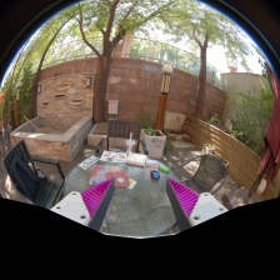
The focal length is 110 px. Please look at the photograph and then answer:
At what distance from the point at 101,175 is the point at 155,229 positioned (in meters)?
0.479

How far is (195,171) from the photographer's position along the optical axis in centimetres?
204.9

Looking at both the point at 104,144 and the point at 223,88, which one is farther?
the point at 223,88

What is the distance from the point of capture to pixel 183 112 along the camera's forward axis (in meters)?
3.986

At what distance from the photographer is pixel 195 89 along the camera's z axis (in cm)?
366.4

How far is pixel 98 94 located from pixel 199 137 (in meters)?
3.379

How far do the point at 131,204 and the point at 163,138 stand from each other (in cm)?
177.7

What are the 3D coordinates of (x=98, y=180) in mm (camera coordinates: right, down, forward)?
(-266, 259, 623)

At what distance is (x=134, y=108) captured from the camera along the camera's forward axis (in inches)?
143.32

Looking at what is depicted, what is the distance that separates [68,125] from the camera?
3.148 meters

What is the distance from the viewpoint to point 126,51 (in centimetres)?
275.0

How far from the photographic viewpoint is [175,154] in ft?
8.641

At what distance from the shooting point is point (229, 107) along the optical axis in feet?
12.678

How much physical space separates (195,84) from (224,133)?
8.352 feet

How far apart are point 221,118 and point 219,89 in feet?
5.039

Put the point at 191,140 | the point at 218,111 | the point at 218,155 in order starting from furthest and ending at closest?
the point at 218,111
the point at 191,140
the point at 218,155

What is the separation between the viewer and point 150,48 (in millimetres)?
2781

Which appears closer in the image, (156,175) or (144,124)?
(156,175)

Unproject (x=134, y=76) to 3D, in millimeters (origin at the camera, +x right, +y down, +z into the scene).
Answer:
(-191, -2075, 3195)

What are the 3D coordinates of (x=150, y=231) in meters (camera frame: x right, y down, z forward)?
(0.047, 0.418, 0.357)

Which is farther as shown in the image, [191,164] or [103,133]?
[103,133]

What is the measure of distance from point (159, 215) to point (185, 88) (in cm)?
425.3

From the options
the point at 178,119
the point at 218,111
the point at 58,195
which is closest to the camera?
the point at 58,195
